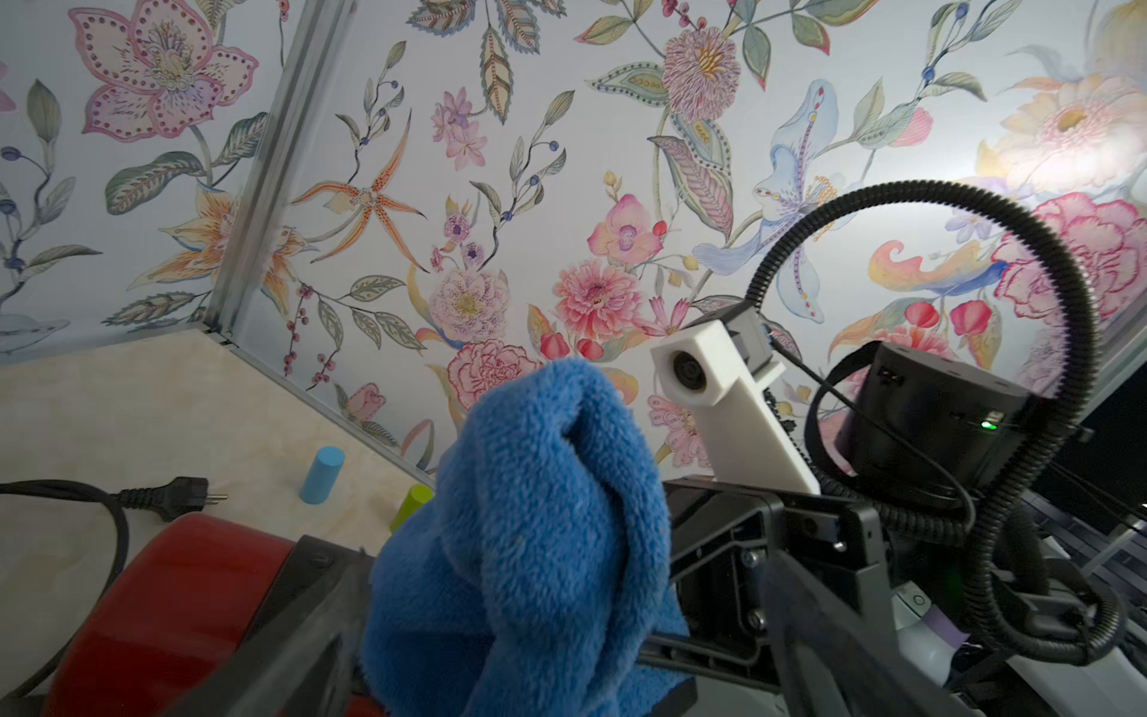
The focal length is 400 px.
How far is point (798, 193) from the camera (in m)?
0.504
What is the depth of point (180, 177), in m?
0.482
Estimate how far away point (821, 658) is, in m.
0.077
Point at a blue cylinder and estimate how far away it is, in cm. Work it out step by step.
Pixel: (328, 459)
Edge pixels: (309, 503), (334, 447)
Size in pixels = √((334 - 309)² + (503 - 447)²) = 61 px
Actual size ≈ 6.5 cm
Depth = focal length · actual size / size in pixels = 400 · 6.5 / 61 = 42.6 cm
